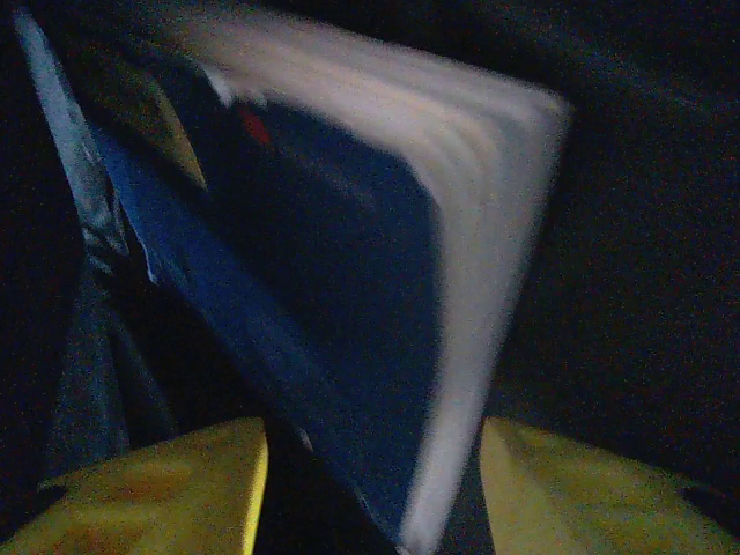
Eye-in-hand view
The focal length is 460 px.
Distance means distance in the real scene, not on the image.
The Euclidean distance from the spot at (627, 202) to the spot at (584, 149) measures 0.5 in.
Looking through the camera, the spot at (644, 31) is about 2.9 in away.
Comparing how far the spot at (584, 149) and the spot at (584, 437) are from the camera, the nearer is the spot at (584, 149).
The camera sees the spot at (627, 202) at a depth of 3.4 in.
The spot at (590, 91) has a depth from the camera of 3.3 in.
From the lens, the spot at (626, 478) is about 2.7 in away.
The depth of the spot at (734, 148) is 2.8 in.
